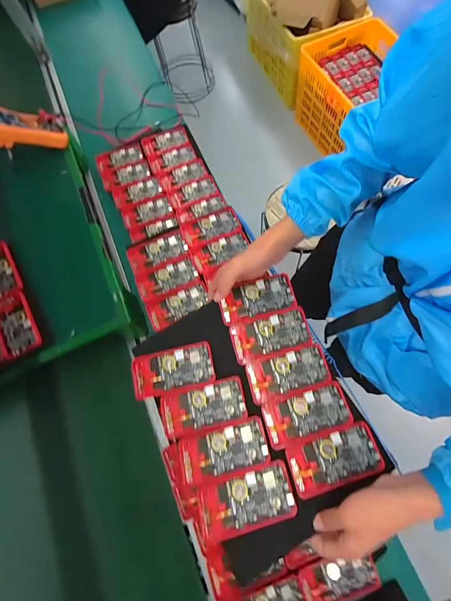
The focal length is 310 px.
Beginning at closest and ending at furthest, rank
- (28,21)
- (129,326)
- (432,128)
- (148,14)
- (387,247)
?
(432,128) < (387,247) < (129,326) < (28,21) < (148,14)

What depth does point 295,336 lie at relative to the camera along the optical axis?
0.498 metres

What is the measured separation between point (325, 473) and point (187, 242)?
483 millimetres

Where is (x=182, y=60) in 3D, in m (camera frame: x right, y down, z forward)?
(-0.234, -1.378, 1.771)

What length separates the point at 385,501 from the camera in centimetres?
34.2

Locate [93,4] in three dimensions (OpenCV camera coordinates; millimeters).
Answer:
(-434, -997, 1063)

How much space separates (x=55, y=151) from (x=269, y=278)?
1.919 ft

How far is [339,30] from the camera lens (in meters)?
1.381

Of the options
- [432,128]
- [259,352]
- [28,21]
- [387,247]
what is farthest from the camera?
[28,21]

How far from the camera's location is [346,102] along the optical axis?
1345 mm

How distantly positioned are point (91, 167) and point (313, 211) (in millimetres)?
693

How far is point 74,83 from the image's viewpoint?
46.58 inches

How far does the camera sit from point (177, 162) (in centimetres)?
83.2

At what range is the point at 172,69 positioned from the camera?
1.789 meters

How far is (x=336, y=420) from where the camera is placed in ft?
1.468

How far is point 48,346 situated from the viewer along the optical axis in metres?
0.630

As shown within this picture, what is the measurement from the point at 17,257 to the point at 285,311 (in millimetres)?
562

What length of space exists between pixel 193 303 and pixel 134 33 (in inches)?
48.43

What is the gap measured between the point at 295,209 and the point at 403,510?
1.243 ft

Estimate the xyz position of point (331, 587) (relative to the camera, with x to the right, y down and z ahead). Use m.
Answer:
(0.175, 0.463, 0.515)

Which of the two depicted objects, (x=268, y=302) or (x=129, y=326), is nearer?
(x=268, y=302)

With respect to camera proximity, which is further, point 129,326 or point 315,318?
point 315,318

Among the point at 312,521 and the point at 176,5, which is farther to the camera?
the point at 176,5
